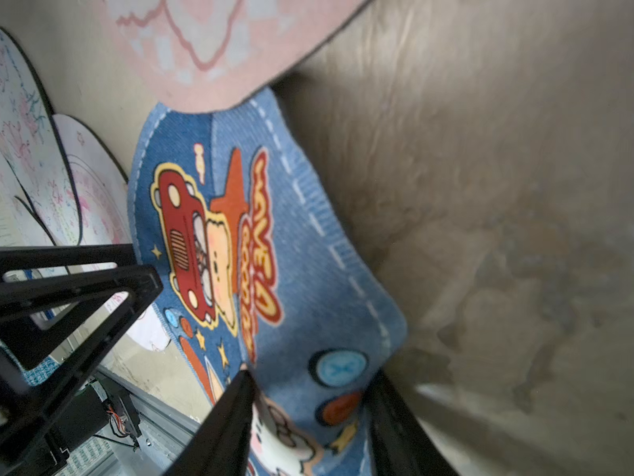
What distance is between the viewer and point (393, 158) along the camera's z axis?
6.8 centimetres

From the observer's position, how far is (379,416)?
8.1 centimetres

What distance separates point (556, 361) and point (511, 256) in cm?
2.6

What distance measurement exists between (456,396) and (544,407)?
0.066ft

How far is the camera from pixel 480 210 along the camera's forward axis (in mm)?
62

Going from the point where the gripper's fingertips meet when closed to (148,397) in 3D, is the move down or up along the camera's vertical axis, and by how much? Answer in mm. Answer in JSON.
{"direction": "down", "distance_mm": 114}

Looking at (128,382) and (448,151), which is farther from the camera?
(128,382)

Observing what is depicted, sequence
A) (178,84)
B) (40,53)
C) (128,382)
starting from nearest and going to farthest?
(178,84), (40,53), (128,382)

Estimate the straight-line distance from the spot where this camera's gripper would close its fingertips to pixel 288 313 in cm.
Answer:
3.5

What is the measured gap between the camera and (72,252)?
15.3 centimetres

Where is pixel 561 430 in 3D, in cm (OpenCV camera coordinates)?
(6.1, 4.5, 6.8)

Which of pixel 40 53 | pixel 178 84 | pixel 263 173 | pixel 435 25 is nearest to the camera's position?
pixel 435 25

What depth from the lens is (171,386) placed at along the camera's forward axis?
0.23 metres

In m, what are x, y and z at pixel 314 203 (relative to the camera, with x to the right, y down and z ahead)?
(-0.001, -0.009, 0.071)

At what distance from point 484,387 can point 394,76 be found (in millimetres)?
80

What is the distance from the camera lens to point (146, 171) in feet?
0.42

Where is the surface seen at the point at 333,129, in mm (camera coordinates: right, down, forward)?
(5, -28, 74)

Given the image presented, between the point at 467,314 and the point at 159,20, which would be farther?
the point at 159,20

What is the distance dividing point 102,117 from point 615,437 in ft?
0.75

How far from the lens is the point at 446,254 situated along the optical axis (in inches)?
2.73

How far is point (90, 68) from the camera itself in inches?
5.28

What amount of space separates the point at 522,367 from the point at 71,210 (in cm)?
30.8

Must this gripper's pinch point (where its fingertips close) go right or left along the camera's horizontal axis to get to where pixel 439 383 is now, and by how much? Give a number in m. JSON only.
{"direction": "right", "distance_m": 0.039}

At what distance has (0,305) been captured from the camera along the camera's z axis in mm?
99

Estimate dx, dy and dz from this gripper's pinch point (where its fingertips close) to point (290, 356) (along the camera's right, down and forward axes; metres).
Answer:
(-0.006, -0.017, -0.016)

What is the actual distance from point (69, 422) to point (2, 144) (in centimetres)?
34.4

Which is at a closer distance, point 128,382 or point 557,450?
point 557,450
